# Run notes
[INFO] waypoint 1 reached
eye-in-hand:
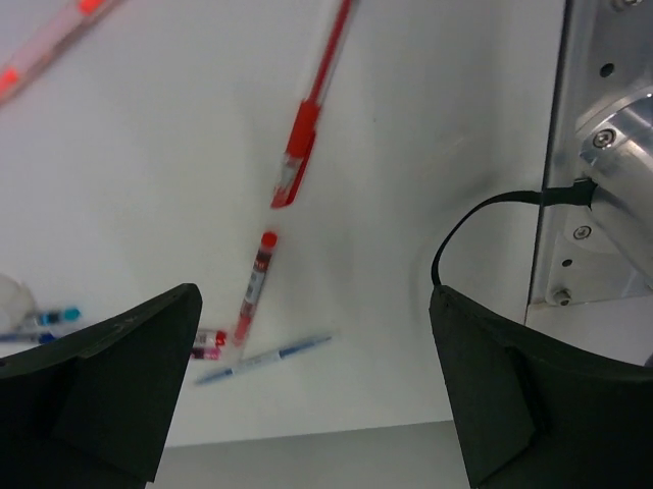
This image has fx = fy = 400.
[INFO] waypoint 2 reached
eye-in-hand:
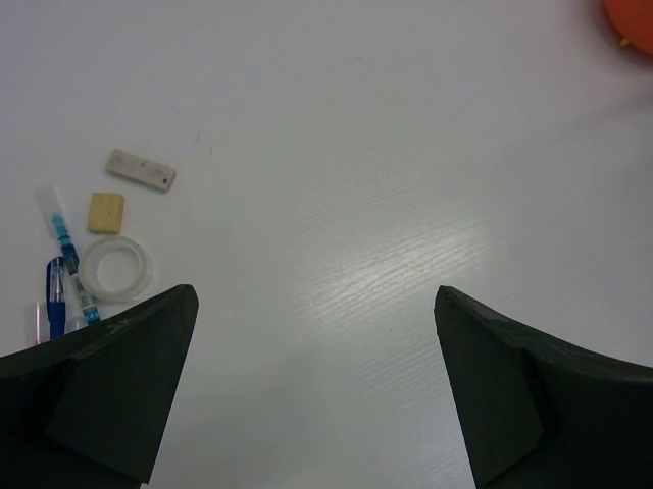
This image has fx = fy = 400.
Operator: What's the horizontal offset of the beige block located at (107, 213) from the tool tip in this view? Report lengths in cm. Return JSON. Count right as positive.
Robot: {"right_cm": -17.5}
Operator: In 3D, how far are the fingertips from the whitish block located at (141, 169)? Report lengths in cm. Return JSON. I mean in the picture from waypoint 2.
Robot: {"result_cm": 25.5}
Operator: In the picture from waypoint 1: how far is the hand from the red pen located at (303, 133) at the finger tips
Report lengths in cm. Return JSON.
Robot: {"result_cm": 9.5}
